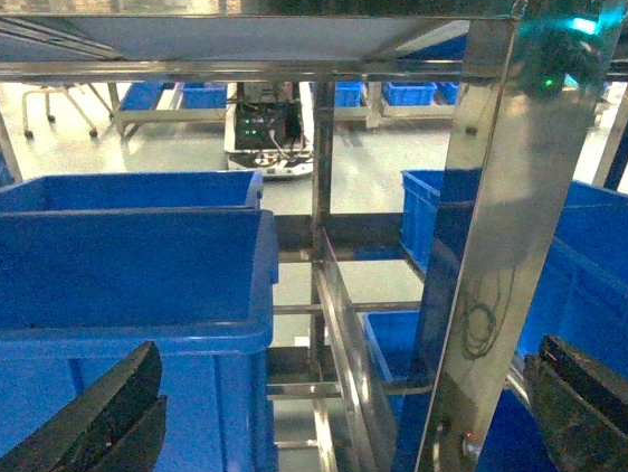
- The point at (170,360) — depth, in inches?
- It's about 12.4 in away.
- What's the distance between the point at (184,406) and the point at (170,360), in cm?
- I get 4.4 cm.
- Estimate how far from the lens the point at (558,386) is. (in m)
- I'd estimate 0.091 m.
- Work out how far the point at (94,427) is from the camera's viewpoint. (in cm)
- 7.2 cm from the camera.
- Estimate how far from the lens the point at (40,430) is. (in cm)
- Looks like 7.2 cm.
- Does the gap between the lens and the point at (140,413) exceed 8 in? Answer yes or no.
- No
